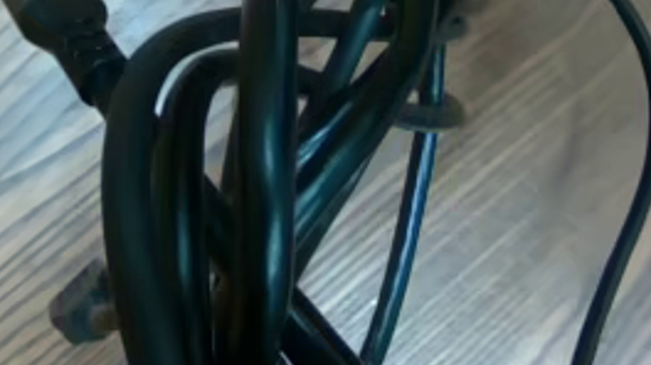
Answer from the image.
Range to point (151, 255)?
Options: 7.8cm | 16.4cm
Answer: 7.8cm
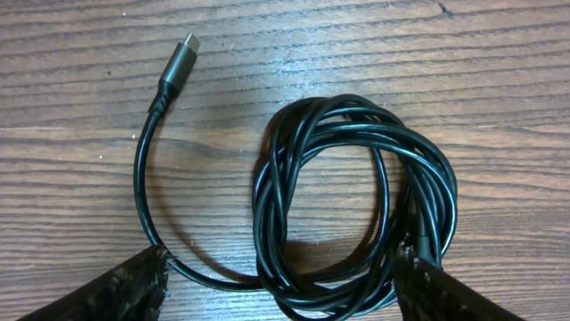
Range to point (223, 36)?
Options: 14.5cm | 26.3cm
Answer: 14.5cm
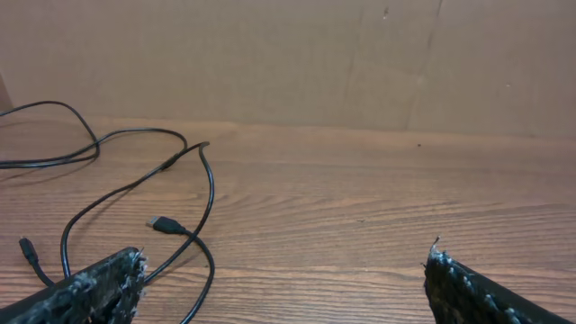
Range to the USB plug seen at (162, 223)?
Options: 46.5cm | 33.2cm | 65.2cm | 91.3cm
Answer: 33.2cm
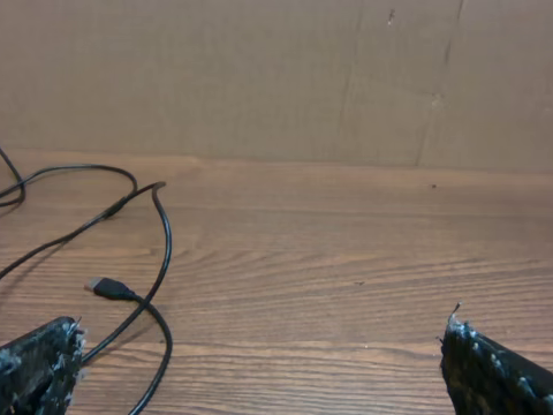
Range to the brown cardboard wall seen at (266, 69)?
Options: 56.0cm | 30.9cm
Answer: 56.0cm
